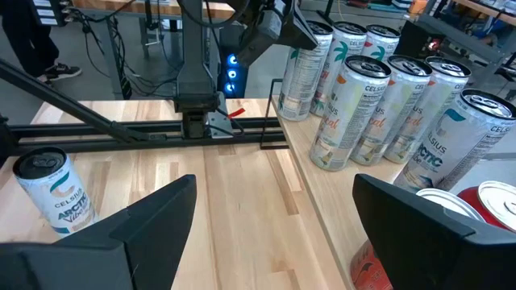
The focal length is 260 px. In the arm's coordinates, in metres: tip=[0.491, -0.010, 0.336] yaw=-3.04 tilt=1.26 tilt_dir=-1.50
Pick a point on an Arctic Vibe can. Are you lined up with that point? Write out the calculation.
Arctic Vibe can: at (409, 80)
Going straight down, the gripper lands: below the picture
Error right in the picture ≈ 0.171 m
Error up in the picture ≈ 0.210 m
Picture right, in the arm's axes = (cos(yaw), sin(yaw)) = (cos(-3.04), sin(-3.04)) = (-0.995, -0.101)
Picture up, in the arm's axes = (-sin(yaw), cos(yaw)) = (0.101, -0.995)
Move = error right · picture right + error up · picture up = 0.171 · (-0.995, -0.101) + 0.210 · (0.101, -0.995) = (-0.149, -0.226) m
Goal = tip + move = (0.491, -0.010) + (-0.149, -0.226) = (0.342, -0.236) m
Length of the move = √((-0.149)² + (-0.226)²) = 0.271 m
Lined up (within 0.02 m)? 0.271 ≥ 0.02, so no
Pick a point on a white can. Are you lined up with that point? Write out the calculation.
White can: at (47, 177)
Going straight down, the gripper lands: below the picture
Error right in the picture ≈ -0.245 m
Error up in the picture ≈ 0.142 m
Picture right, in the arm's axes = (cos(yaw), sin(yaw)) = (cos(-3.04), sin(-3.04)) = (-0.995, -0.101)
Picture up, in the arm's axes = (-sin(yaw), cos(yaw)) = (0.101, -0.995)
Move = error right · picture right + error up · picture up = -0.245 · (-0.995, -0.101) + 0.142 · (0.101, -0.995) = (0.258, -0.117) m
Goal = tip + move = (0.491, -0.010) + (0.258, -0.117) = (0.749, -0.127) m
Length of the move = √(0.258² + (-0.117)²) = 0.283 m
Lined up (within 0.02 m)? 0.283 ≥ 0.02, so no
